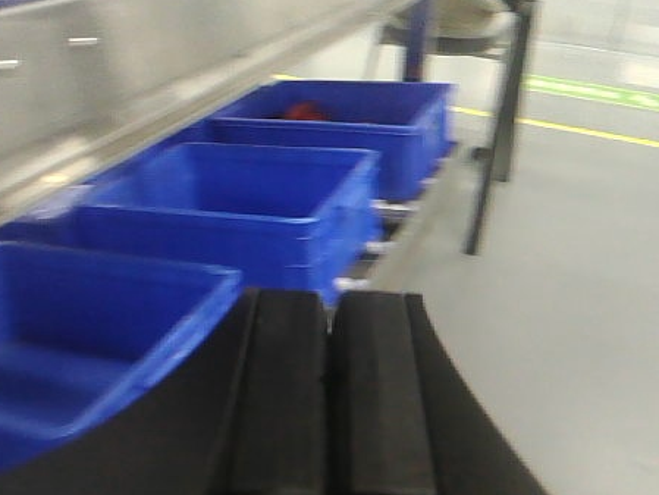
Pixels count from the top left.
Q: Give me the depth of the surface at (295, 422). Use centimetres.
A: Approximately 8.8 cm.
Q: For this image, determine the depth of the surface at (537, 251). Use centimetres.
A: Approximately 209.7 cm.
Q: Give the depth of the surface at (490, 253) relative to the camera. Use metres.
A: Approximately 2.077 m.
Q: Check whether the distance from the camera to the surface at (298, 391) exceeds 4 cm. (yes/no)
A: Yes.
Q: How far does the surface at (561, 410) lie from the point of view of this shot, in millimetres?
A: Approximately 1539 mm.
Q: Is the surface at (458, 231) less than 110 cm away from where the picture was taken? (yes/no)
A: No.
